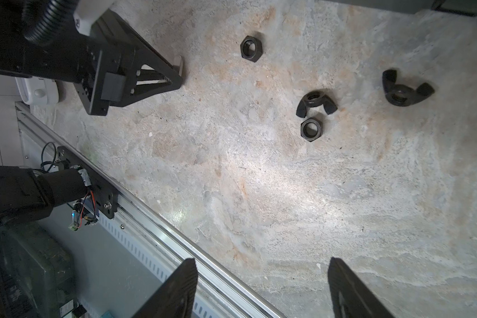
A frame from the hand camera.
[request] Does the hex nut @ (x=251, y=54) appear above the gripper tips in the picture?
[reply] Yes.
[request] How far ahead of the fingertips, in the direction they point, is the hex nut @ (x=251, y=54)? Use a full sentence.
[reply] Ignoring sideways offset, the hex nut @ (x=251, y=54) is ahead of the fingertips along the approach axis by 164 mm.
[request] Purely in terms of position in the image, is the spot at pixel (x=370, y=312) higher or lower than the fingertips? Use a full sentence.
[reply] The spot at pixel (x=370, y=312) is lower in the image.
